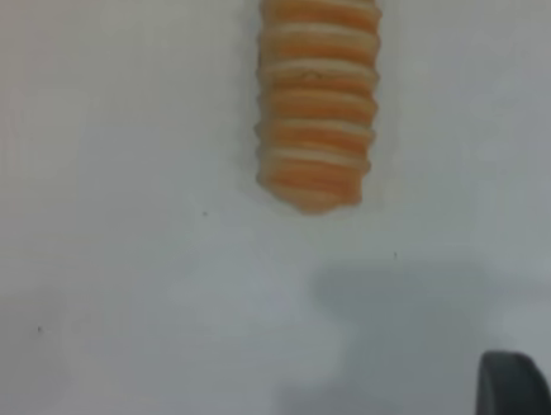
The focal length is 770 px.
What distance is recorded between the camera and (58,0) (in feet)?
1.41

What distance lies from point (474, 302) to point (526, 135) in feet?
0.32

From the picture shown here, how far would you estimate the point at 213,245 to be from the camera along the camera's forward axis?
1.364ft

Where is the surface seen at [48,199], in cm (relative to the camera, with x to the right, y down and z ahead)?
(-12.0, -0.4, 41.7)

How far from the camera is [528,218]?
1.378ft

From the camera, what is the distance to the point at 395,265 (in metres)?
0.42

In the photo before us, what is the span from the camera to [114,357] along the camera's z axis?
16.09 inches

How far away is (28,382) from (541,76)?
0.32 metres

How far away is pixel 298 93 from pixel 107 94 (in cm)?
10.9

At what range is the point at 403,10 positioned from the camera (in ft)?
1.42

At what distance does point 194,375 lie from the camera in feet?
1.34

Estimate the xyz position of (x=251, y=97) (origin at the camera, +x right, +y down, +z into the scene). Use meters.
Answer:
(-0.013, -0.061, 0.425)

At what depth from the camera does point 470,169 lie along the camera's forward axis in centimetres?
42.2

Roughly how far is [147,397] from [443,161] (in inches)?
8.00

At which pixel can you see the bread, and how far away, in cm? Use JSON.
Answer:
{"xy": [317, 102], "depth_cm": 38.3}
